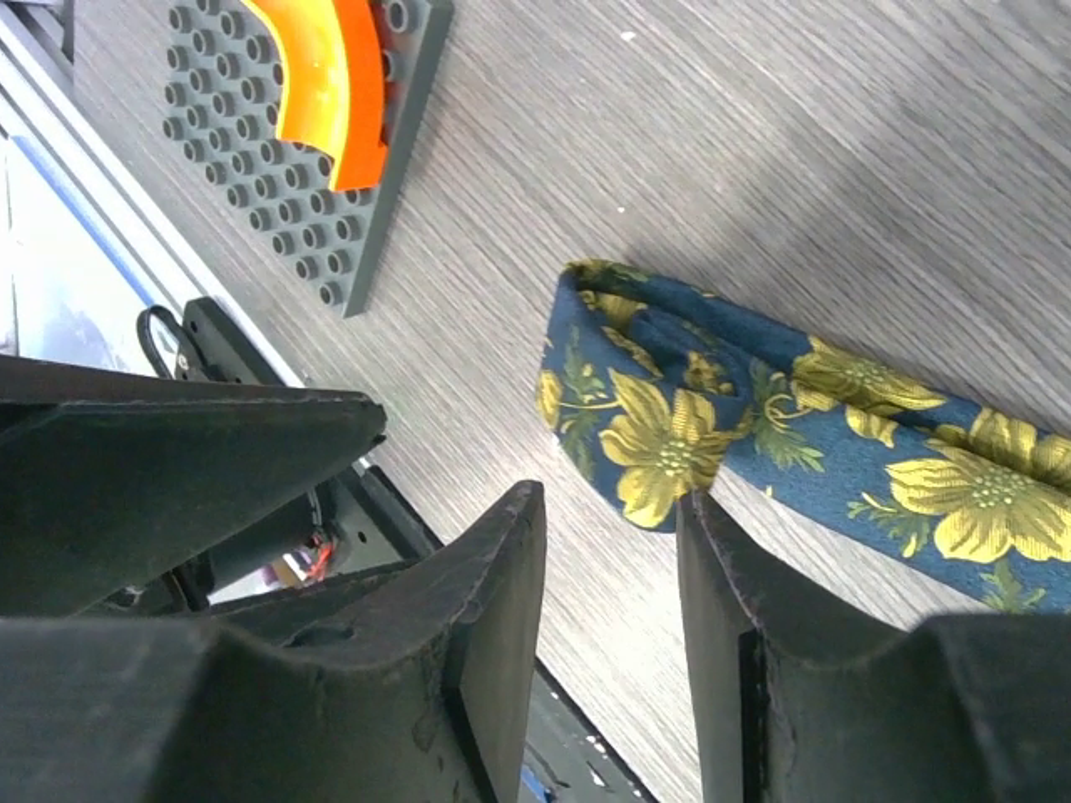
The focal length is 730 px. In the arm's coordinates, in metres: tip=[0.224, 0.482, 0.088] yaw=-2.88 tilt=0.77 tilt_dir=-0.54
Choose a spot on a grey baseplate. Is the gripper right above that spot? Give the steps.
Grey baseplate: pixel (320, 226)
Where the gripper would land: (667, 460)
Error right in the image ≈ -0.178 m
Error up in the image ≈ 0.039 m
Image right, in the arm's axes = (cos(yaw), sin(yaw)) = (cos(-2.88), sin(-2.88)) = (-0.966, -0.259)
Image up, in the arm's axes = (-sin(yaw), cos(yaw)) = (0.259, -0.966)
Move = error right * image right + error up * image up = -0.178 * (-0.966, -0.259) + 0.039 * (0.259, -0.966) = (0.182, 0.008) m
Target = tip + move = (0.224, 0.482) + (0.182, 0.008) = (0.406, 0.490) m
Distance to move = sqrt(0.182^2 + 0.008^2) = 0.182 m
Lined up (within 0.02 m)? 0.182 >= 0.02, so no
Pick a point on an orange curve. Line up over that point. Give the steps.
Orange curve: pixel (348, 82)
Where the gripper would land: (667, 460)
Error right in the image ≈ -0.123 m
Error up in the image ≈ 0.087 m
Image right, in the arm's axes = (cos(yaw), sin(yaw)) = (cos(-2.88), sin(-2.88)) = (-0.966, -0.259)
Image up, in the arm's axes = (-sin(yaw), cos(yaw)) = (0.259, -0.966)
Move = error right * image right + error up * image up = -0.123 * (-0.966, -0.259) + 0.087 * (0.259, -0.966) = (0.141, -0.052) m
Target = tip + move = (0.224, 0.482) + (0.141, -0.052) = (0.365, 0.430) m
Distance to move = sqrt(0.141^2 + (-0.052)^2) = 0.150 m
Lined up to begin with (within 0.02 m)? 0.150 >= 0.02, so no
